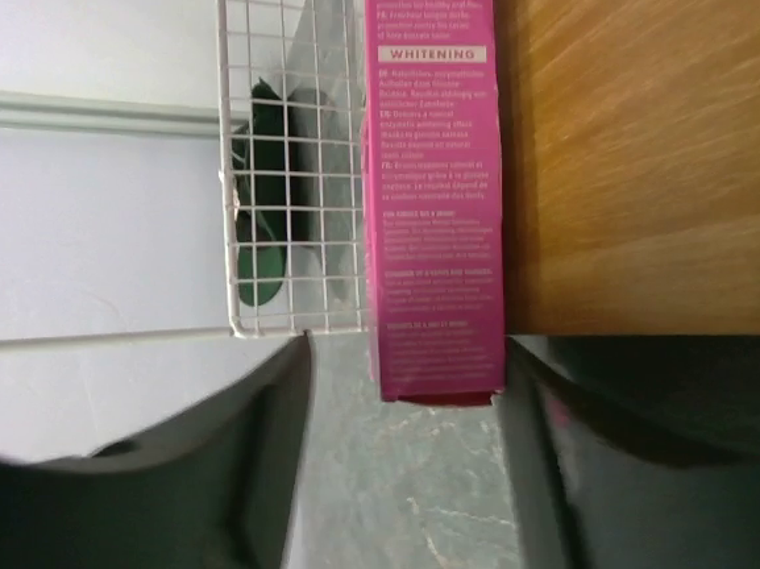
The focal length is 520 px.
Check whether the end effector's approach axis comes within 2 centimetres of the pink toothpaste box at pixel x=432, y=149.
Nope.
